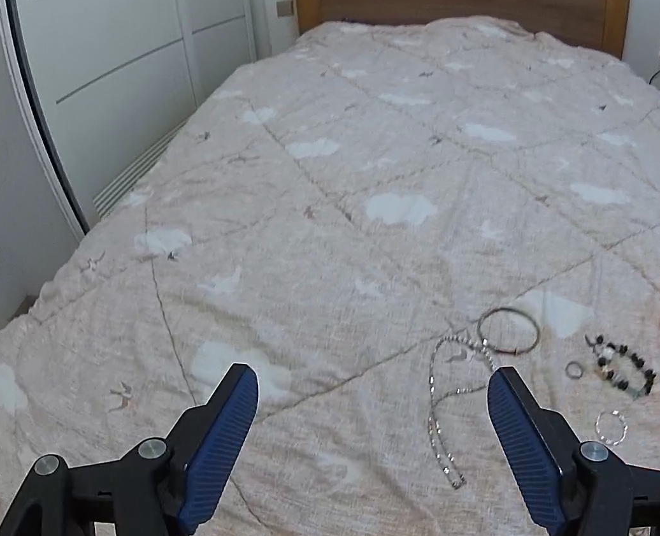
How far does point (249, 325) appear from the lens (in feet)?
1.370

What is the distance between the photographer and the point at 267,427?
34.1 centimetres

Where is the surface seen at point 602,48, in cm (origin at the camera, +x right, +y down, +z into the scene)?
(121.6, -102.7, 126.7)

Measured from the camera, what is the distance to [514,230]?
0.498 metres

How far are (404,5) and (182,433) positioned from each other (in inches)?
72.59

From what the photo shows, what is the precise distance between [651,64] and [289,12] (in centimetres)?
183.7

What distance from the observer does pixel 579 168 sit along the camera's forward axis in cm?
62.2

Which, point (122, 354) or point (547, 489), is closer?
point (547, 489)

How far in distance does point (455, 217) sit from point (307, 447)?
1.204ft

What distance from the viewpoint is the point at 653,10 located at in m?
1.062

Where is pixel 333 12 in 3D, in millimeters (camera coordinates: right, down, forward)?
(-14, -1176, 1538)

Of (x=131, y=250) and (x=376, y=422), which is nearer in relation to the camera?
(x=376, y=422)

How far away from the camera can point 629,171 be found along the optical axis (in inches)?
24.26

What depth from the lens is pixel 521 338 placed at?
1.233ft

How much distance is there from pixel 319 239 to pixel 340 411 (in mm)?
245

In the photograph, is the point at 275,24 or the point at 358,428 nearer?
the point at 358,428

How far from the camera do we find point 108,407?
1.191ft
